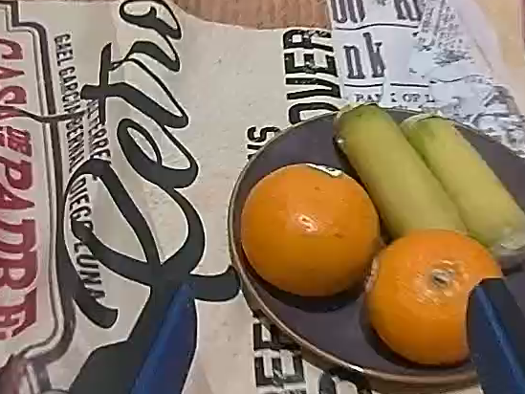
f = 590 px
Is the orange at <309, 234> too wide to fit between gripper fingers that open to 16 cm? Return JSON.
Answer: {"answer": false}
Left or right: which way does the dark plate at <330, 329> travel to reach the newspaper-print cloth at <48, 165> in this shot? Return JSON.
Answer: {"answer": "left"}
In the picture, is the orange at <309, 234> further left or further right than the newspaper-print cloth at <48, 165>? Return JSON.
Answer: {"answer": "right"}
